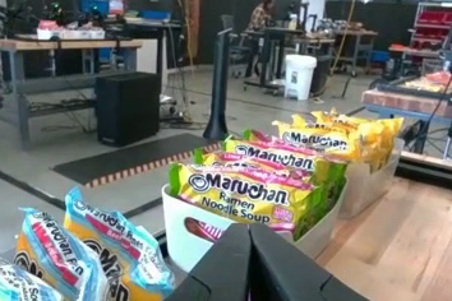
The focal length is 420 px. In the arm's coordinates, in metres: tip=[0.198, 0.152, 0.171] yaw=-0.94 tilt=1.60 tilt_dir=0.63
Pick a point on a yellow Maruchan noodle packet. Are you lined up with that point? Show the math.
Yellow Maruchan noodle packet: pixel (253, 195)
Where the gripper would land if it went straight down: below the image
Error right in the image ≈ 0.027 m
Error up in the image ≈ 0.249 m
Image right, in the arm's axes = (cos(yaw), sin(yaw)) = (cos(-0.94), sin(-0.94)) = (0.590, -0.808)
Image up, in the arm's axes = (-sin(yaw), cos(yaw)) = (0.808, 0.590)
Move = error right · image right + error up · image up = 0.027 · (0.590, -0.808) + 0.249 · (0.808, 0.590) = (0.217, 0.125) m
Target = tip + move = (0.198, 0.152) + (0.217, 0.125) = (0.415, 0.277) m
Length of the move = √(0.217² + 0.125²) = 0.250 m
Lined up (within 0.02 m)? 0.250 ≥ 0.02, so no
